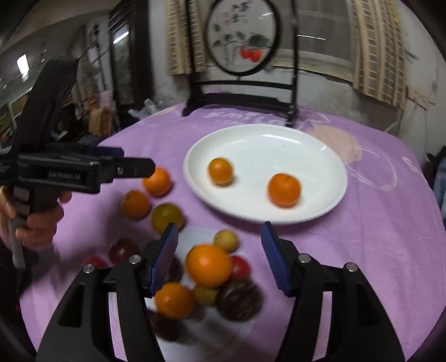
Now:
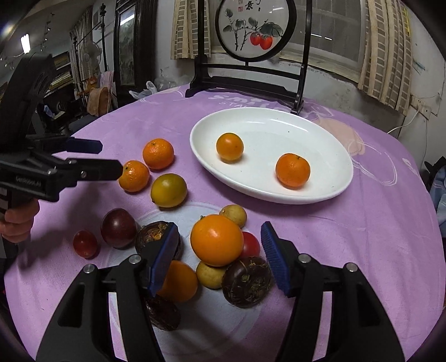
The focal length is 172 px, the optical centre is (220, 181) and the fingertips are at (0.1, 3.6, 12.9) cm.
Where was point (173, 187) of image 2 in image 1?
[170, 216]
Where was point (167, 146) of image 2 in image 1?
[164, 173]
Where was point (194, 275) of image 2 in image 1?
[191, 295]
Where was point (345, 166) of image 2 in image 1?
[339, 178]
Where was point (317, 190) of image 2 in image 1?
[310, 207]
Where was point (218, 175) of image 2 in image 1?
[210, 202]
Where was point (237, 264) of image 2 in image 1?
[228, 284]
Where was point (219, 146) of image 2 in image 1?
[211, 172]
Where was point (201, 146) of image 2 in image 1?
[195, 171]
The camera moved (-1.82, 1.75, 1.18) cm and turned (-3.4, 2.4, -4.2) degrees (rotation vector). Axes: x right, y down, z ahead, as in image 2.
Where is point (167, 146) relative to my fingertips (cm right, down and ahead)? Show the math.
Same point in image 1: (164, 173)
Lens distortion: too large to triangulate
Depth ≈ 22.8 cm
Right of the camera ≈ -7.4 cm
Down from the camera ≈ -5.0 cm
From the fingertips = (right, down, depth) - fingertips = (-7.4, -5.0, 22.8) - (0.1, 3.6, 12.9) = (-7.5, -8.6, 9.9) cm
Between the fingers? no
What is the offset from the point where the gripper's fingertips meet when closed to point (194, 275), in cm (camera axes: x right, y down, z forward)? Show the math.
Same point in image 1: (191, 295)
Lens distortion: too large to triangulate
Depth ≈ 11.6 cm
Right of the camera ≈ -2.0 cm
Down from the camera ≈ 7.1 cm
From the fingertips = (right, down, depth) - fingertips = (-2.0, 7.1, 11.6) - (0.1, 3.6, 12.9) = (-2.1, 3.5, -1.3) cm
Between the fingers? no
